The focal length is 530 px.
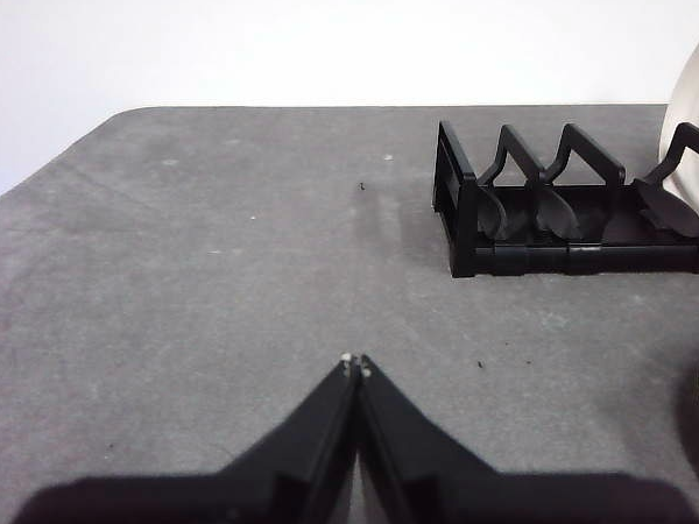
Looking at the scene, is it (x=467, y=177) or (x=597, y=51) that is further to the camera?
(x=597, y=51)

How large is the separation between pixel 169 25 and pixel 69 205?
322mm

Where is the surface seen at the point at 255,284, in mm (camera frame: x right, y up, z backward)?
(-67, -16, -376)

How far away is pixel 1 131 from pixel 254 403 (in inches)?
26.99

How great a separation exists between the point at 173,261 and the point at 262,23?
1.368 ft

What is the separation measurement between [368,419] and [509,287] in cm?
29.3

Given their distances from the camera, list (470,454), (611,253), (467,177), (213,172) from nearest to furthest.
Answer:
(470,454)
(467,177)
(611,253)
(213,172)

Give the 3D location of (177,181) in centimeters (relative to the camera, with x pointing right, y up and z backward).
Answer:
(-17.0, 8.0, -52.9)

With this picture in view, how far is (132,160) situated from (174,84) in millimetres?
192

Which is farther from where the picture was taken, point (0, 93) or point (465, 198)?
point (0, 93)

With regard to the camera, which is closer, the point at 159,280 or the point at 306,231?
the point at 159,280

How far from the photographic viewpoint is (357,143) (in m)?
0.61

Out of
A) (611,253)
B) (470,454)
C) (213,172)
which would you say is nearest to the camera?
(470,454)

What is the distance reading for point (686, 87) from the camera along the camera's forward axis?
0.45m

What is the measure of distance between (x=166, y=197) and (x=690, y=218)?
0.44m

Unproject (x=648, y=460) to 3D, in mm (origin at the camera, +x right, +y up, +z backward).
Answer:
(142, -95, -250)

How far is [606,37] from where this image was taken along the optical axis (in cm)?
71.0

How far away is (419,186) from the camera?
51.1 cm

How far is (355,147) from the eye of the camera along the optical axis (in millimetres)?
607

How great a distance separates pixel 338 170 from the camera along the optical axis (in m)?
0.55

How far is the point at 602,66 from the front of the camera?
0.73 m

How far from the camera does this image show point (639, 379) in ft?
0.97

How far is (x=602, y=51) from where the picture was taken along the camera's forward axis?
72.0cm
